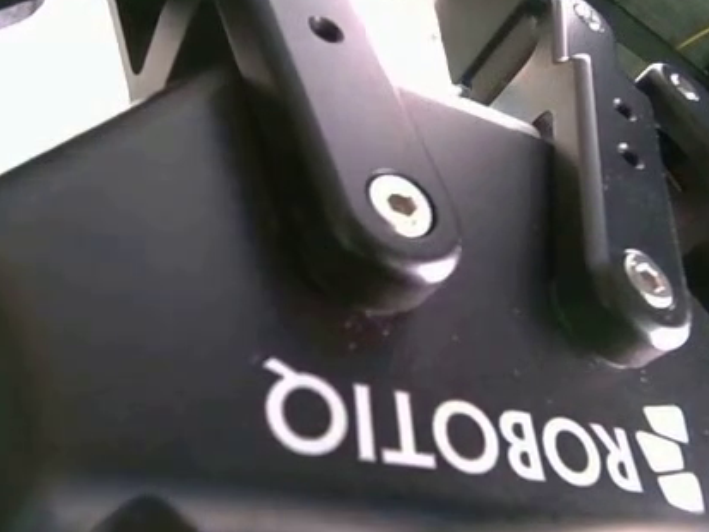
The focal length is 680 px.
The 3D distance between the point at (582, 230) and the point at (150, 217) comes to 5.8 cm.
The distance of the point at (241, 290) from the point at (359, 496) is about 2.4 cm.
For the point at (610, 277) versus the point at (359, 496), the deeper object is the point at (610, 277).
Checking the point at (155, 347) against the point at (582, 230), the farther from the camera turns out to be the point at (582, 230).
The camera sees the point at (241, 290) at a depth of 7.1 cm.
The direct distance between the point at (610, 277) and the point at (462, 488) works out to 3.6 cm.
